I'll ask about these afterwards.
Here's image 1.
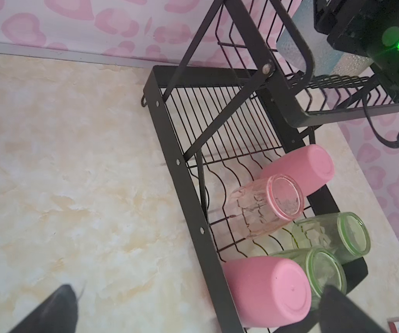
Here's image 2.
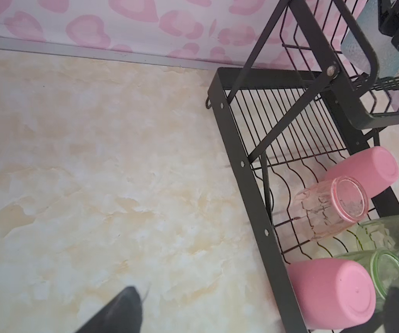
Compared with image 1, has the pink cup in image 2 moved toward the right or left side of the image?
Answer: Right
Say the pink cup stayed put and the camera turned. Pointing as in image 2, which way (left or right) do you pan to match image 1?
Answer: Right
